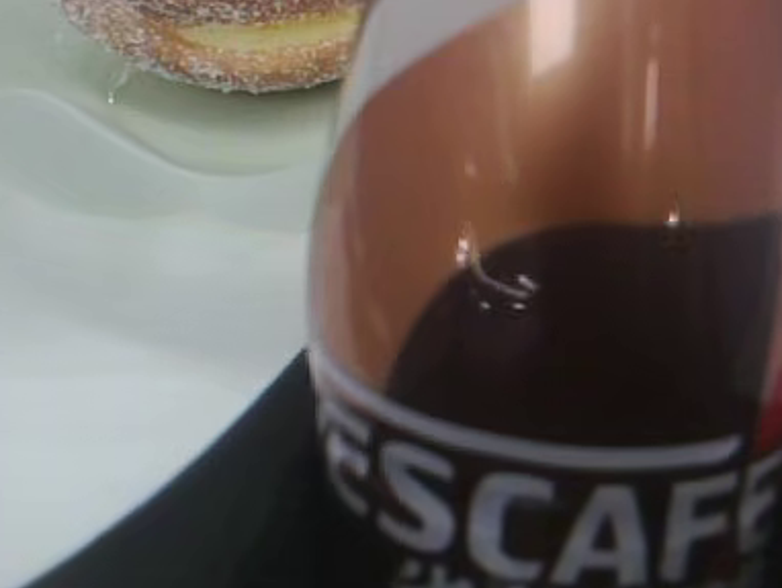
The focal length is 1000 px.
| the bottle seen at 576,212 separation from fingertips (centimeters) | 5.1 |
